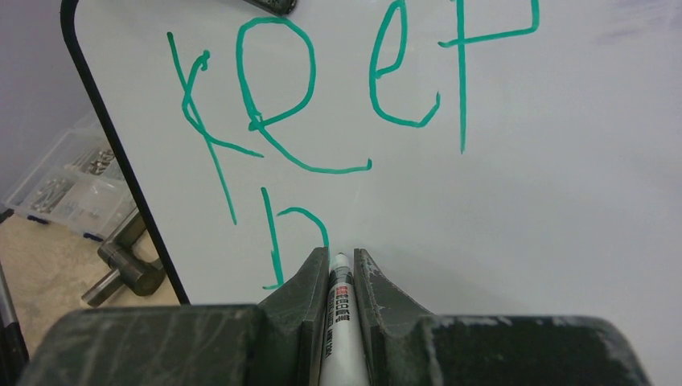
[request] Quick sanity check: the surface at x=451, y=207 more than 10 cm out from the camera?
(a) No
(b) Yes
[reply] (b) Yes
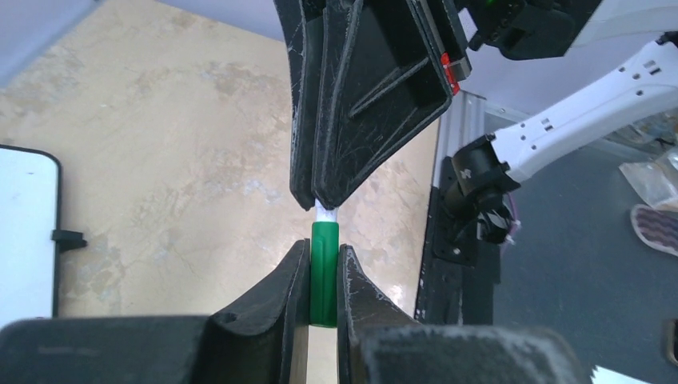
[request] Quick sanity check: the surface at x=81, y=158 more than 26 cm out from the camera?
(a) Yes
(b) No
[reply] (a) Yes
